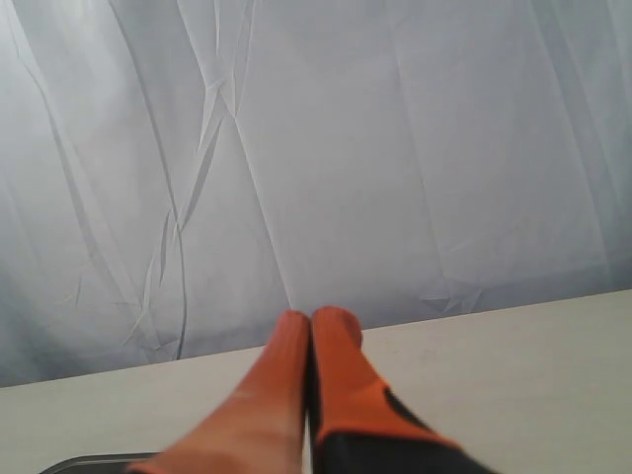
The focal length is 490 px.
Of the surface at <274, 327> and the surface at <475, 83>, the camera is closer to the surface at <475, 83>.
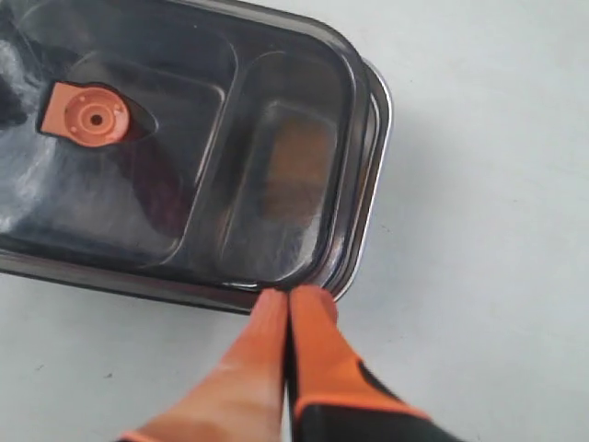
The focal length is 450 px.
Of the surface at <153, 215> and the surface at <258, 295>, the camera is closer to the surface at <258, 295>.
